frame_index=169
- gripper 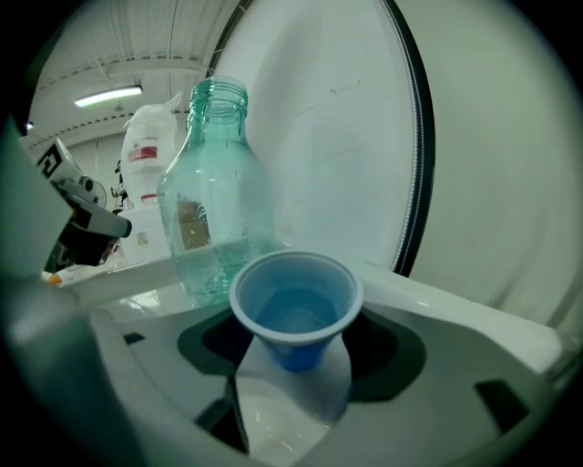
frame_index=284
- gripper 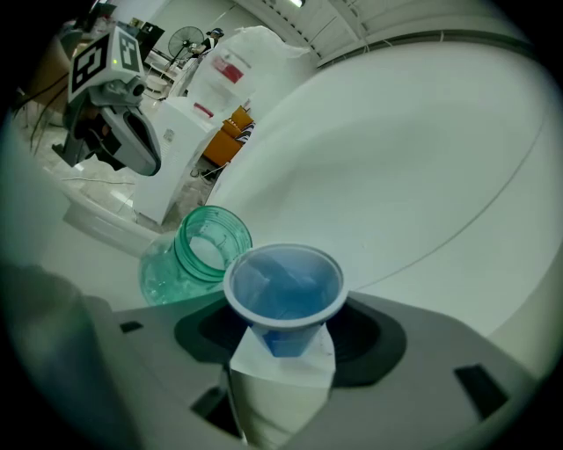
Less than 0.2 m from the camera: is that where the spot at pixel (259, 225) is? No.
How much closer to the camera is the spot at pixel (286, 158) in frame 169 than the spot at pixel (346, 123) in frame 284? 0.052 m.
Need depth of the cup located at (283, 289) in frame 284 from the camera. 0.101 m.
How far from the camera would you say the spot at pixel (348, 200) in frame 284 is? 0.167 m.
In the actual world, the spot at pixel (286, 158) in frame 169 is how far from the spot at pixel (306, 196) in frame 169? 0.078 m.
